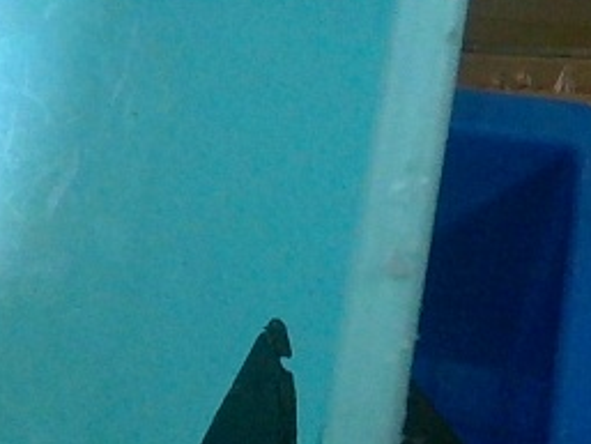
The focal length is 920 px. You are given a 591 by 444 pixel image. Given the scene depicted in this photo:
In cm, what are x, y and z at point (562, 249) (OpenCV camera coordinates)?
(8.0, 0.8, 28.9)

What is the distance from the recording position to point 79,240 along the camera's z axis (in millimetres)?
162

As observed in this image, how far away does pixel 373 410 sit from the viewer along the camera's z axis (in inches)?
3.00

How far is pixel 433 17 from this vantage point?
0.218 ft

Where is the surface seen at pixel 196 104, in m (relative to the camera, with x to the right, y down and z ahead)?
(-0.018, -0.021, 0.162)

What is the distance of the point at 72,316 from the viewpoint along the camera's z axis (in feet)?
0.528

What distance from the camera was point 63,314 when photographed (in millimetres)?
161

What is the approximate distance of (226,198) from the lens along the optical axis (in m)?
0.160

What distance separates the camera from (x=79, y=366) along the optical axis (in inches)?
6.29

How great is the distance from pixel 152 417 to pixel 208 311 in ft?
0.066

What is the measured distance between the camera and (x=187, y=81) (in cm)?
16.2

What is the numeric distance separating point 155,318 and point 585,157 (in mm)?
188

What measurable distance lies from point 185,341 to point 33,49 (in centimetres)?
6.0

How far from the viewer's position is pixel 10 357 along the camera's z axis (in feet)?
0.530

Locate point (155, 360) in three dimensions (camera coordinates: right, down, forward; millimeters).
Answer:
(-24, 23, 158)
